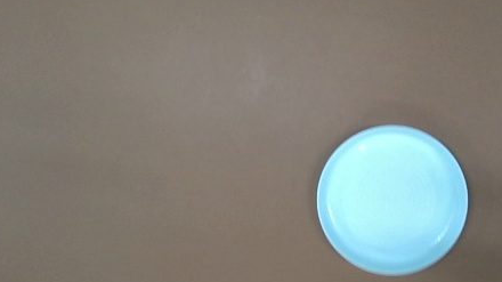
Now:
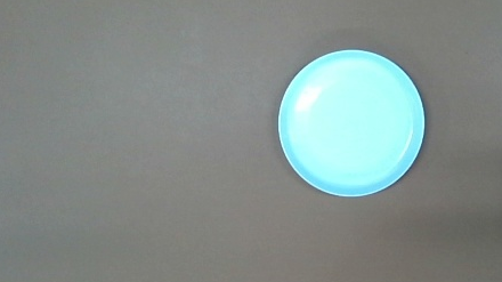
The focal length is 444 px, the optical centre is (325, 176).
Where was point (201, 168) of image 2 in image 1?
[231, 206]
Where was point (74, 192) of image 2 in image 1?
[102, 199]
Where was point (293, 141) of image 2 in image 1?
[330, 202]
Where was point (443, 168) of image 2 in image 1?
[473, 263]
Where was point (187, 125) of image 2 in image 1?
[228, 160]
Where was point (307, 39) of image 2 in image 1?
[366, 104]
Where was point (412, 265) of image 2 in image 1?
out of view
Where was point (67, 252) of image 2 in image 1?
[81, 256]
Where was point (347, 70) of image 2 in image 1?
[399, 145]
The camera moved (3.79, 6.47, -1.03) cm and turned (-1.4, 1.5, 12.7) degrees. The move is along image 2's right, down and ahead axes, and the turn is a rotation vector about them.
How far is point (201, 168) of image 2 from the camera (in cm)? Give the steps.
In image 1: (231, 206)
Lens distortion: small
Corrected for the turn = (231, 206) rotated by (1.4, -1.5, -12.7) degrees = (227, 217)
Disparity in y = 217 - 168 = 49 px
Pixels from centre = 217 - 176 = 41 px
Depth = (focal length * move down - pixels from centre * move ahead) / disparity = (444 * 6.47 - 41 * (-1.03)) / 49 = (2872.68 - (-42.23)) / 49 = 2914.91 / 49 = 59.5 cm
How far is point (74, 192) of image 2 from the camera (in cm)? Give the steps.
In image 1: (102, 199)
Lens distortion: small
Corrected for the turn = (102, 199) rotated by (1.4, -1.5, -12.7) degrees = (97, 239)
Disparity in y = 239 - 192 = 47 px
Pixels from centre = 239 - 176 = 63 px
Depth = (focal length * move down - pixels from centre * move ahead) / disparity = (444 * 6.47 - 63 * (-1.03)) / 47 = (2872.68 - (-64.89)) / 47 = 2937.57 / 47 = 62.5 cm
